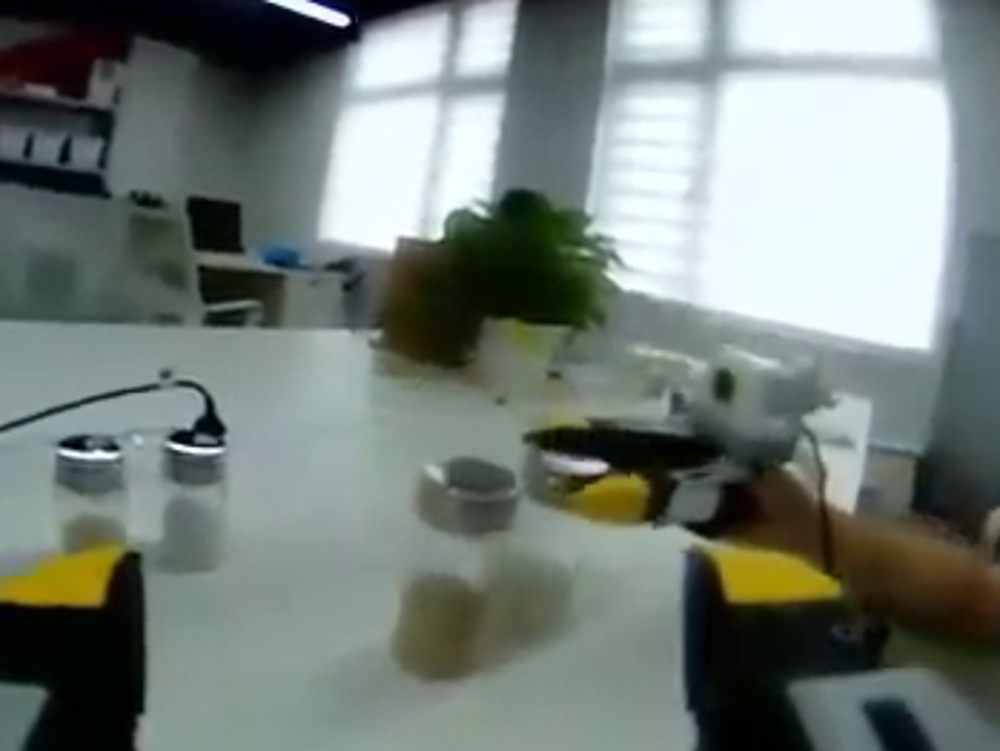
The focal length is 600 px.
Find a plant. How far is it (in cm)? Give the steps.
Position in the image: (531, 259)
Endpoints: (439, 244), (613, 267)
Apparent span = √((613 − 439)² + (267 − 244)²) = 176 px
True span ≈ 34.2 cm
Distance = focal length × true span / apparent span = 600 × 34.2 / 176 = 116.6 cm
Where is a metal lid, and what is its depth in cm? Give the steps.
Position in the image: (462, 494)
Endpoints: (416, 495), (517, 495)
Apparent span = 517 − 416 = 101 px
True span ≈ 5.1 cm
Distance = focal length × true span / apparent span = 600 × 5.1 / 101 = 30.3 cm
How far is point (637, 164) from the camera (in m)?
2.68
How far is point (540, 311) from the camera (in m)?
1.09
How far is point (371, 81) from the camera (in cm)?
426.6
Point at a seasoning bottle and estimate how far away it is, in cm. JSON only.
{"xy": [93, 465], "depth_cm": 30.5}
